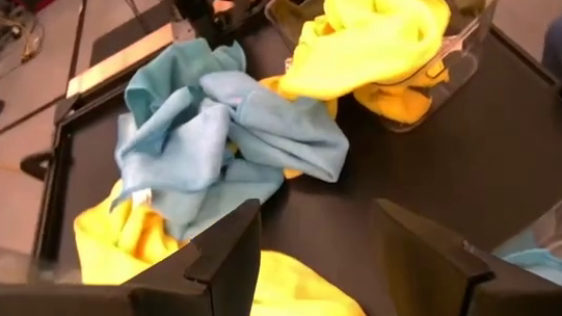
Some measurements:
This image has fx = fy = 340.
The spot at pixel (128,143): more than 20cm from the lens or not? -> Yes
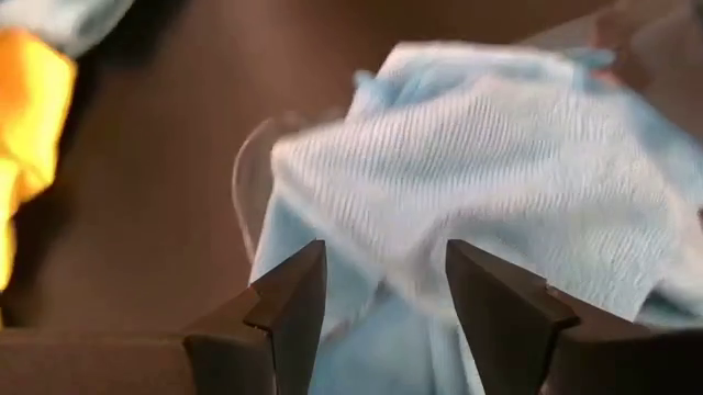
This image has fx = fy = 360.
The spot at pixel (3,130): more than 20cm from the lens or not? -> Yes
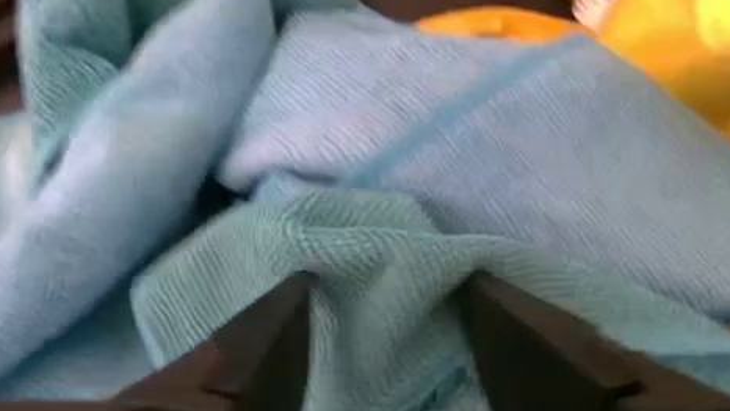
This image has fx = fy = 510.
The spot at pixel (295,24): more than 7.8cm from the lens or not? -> Yes
